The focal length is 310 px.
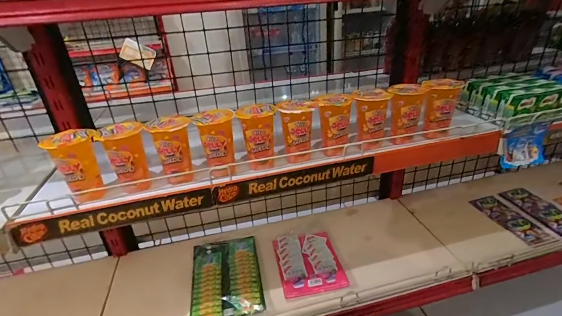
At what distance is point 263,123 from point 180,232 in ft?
2.007

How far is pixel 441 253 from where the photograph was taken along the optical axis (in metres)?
0.830

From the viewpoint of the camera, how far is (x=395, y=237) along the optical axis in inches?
35.27

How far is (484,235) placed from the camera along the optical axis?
2.932ft

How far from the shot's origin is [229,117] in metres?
0.510

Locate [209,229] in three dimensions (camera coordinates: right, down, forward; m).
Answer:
(-0.228, 0.228, 0.982)

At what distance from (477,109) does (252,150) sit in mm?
564

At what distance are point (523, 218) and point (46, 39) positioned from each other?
1336mm

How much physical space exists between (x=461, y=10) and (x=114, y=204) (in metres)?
1.107

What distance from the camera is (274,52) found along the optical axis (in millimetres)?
779

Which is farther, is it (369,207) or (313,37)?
(369,207)

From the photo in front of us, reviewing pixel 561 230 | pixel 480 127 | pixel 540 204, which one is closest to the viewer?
pixel 480 127

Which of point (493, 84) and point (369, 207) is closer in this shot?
point (493, 84)

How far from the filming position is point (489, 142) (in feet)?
2.055

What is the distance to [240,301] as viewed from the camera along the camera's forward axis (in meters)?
0.717

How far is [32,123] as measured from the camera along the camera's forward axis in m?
0.732

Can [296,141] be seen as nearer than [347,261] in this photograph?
Yes

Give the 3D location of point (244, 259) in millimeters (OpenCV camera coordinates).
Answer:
(-96, 269, 816)

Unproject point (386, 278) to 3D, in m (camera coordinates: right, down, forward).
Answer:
(0.253, 0.291, 0.743)

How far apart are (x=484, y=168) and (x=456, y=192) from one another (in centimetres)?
21.4

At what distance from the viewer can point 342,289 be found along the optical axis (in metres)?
0.734

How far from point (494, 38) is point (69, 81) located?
140.4 centimetres

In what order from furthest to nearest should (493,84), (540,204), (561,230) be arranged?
(540,204) → (561,230) → (493,84)
